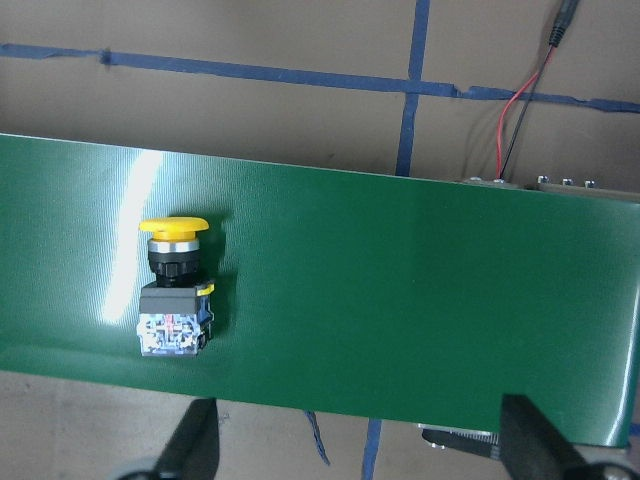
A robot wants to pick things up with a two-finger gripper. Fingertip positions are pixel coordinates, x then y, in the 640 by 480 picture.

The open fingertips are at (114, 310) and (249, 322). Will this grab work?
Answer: Yes

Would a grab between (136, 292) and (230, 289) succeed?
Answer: Yes

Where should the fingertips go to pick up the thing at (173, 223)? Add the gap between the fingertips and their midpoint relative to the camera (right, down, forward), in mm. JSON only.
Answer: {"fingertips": [[134, 285], [232, 283]], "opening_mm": 61, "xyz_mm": [-87, 29, 284]}

